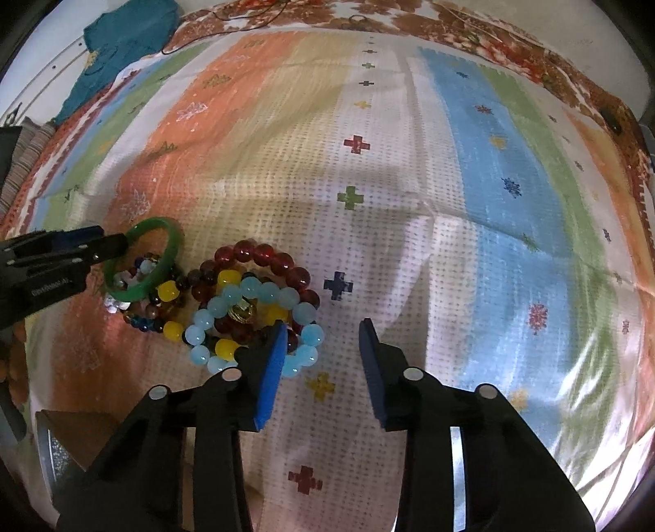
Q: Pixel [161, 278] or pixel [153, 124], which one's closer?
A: pixel [161, 278]
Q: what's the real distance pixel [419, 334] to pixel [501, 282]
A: 68 mm
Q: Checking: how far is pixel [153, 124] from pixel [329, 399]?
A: 333 mm
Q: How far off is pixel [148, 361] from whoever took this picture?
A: 127 mm
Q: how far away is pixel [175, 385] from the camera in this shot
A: 122 mm
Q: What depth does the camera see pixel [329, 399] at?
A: 118 mm
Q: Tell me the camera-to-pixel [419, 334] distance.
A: 126 mm
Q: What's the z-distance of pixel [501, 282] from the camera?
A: 134 mm
